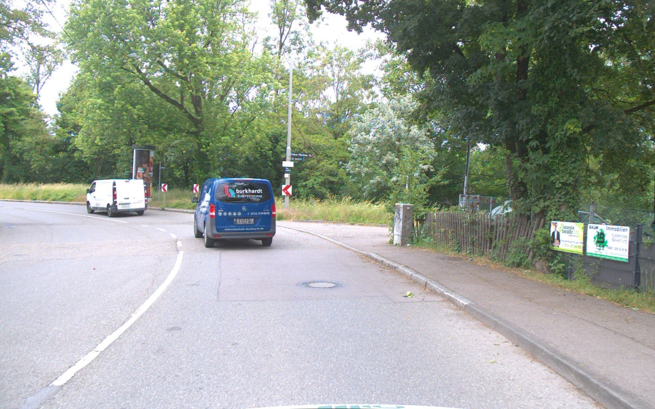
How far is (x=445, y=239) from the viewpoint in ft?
45.8

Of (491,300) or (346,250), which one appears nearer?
(491,300)

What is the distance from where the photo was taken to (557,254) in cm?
975

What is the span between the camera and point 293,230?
791 inches

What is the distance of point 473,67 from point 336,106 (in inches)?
1318

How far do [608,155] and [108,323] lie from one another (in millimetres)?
10927

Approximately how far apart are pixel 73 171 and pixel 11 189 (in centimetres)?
826

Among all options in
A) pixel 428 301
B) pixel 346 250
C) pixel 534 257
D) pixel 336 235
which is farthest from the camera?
pixel 336 235

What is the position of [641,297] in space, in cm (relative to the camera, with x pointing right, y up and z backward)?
(408, -121, -729)

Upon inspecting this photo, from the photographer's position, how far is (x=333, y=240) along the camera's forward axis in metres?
17.0

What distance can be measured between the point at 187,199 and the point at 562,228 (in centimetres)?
2892

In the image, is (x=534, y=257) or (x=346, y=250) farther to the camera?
(x=346, y=250)

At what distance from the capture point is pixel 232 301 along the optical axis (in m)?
7.71

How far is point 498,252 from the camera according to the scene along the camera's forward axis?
1144cm

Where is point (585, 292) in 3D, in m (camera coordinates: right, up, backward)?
(3.62, -1.25, -7.90)

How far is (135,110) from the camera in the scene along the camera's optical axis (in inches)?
1287

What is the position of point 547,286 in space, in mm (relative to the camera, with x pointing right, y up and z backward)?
(3242, -1229, -8334)

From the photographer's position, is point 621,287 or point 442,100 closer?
point 621,287

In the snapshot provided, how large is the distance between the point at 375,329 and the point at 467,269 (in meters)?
4.30

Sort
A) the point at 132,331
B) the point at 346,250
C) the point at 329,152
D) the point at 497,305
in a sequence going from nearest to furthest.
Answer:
the point at 132,331 < the point at 497,305 < the point at 346,250 < the point at 329,152

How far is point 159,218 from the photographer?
1099 inches

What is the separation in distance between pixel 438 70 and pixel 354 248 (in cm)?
489

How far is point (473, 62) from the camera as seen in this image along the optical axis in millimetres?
11365
